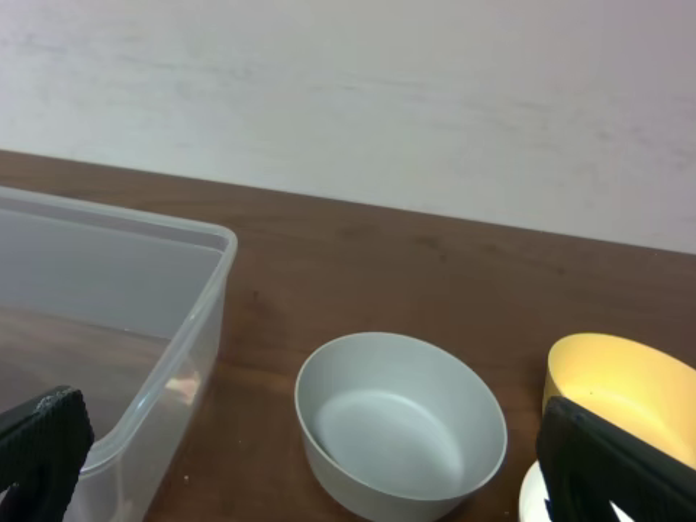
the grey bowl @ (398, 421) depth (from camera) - 31.1 cm
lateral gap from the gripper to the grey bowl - 6.0 cm right
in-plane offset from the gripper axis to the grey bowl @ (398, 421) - 6.0 cm right; 15.6 cm down
